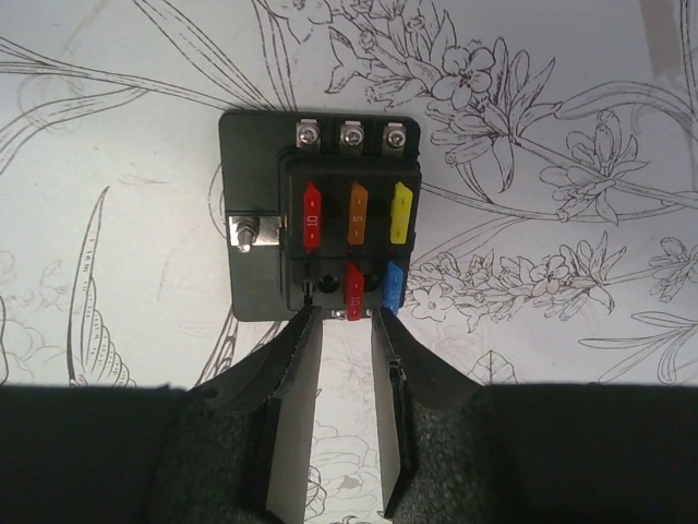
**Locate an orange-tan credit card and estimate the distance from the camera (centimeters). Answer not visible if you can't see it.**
not visible

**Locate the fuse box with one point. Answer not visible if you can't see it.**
x=316, y=229

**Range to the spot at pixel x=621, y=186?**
18.2 cm

